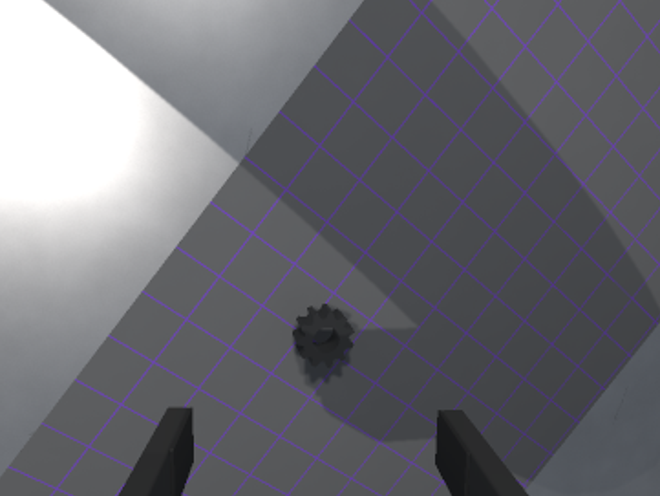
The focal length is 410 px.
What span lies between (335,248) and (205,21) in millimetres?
134

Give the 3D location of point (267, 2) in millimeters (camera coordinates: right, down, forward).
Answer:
(-31, -122, 193)

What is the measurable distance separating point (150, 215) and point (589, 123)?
26.3 centimetres

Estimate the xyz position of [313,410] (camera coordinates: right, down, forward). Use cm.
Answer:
(-1.1, 9.8, 25.0)

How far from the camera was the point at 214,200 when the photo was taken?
0.676 feet

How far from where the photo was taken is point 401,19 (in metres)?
0.21

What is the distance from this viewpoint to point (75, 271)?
0.635 feet

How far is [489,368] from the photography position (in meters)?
0.28

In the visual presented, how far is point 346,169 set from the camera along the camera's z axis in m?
0.22

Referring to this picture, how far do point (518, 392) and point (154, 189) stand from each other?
266 mm

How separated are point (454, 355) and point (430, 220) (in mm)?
90

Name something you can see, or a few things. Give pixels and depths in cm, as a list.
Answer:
- gear (331, 343): 23.7 cm

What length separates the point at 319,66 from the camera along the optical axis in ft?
0.68

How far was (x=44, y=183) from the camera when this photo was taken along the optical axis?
0.18 meters

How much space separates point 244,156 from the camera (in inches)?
8.10
